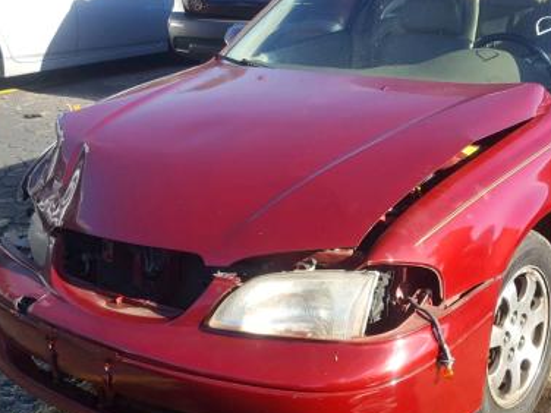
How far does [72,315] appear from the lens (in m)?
2.57

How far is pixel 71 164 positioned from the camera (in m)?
2.96

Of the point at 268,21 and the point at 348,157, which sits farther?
the point at 268,21

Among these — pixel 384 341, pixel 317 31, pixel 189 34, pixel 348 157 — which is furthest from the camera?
pixel 189 34

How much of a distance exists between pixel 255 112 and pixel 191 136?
29cm

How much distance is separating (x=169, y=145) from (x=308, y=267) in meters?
0.77

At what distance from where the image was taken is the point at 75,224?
2.69 metres

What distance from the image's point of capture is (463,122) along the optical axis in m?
2.82

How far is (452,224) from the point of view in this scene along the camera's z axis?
96.0 inches

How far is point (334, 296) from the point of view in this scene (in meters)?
2.31

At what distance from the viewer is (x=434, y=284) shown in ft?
7.80

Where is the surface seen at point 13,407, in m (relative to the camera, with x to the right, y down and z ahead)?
(-0.95, 0.73, 3.31)

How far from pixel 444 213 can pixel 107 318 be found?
987mm

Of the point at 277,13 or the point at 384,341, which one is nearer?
the point at 384,341

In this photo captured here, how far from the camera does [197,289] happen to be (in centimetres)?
248

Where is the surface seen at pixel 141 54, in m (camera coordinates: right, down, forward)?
(-1.41, -1.61, 9.31)

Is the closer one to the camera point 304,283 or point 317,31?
point 304,283

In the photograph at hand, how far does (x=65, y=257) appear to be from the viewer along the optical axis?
9.07 ft

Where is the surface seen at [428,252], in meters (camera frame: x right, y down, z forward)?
(0.41, 0.12, 2.35)

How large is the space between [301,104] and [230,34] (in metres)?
1.26

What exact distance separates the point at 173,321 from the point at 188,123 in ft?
2.91

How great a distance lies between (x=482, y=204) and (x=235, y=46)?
6.10 ft

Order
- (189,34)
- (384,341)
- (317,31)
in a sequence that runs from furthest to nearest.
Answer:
(189,34) → (317,31) → (384,341)
